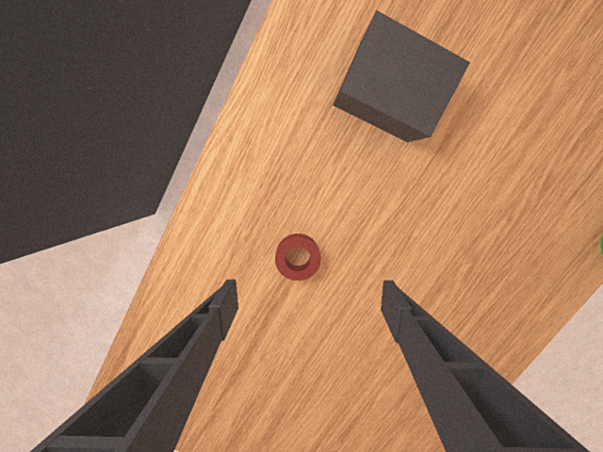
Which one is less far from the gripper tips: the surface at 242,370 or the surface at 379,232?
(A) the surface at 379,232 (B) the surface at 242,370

(A)

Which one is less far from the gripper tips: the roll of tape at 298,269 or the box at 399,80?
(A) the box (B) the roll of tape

(B)

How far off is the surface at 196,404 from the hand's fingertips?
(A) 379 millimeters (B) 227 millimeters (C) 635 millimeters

(A)

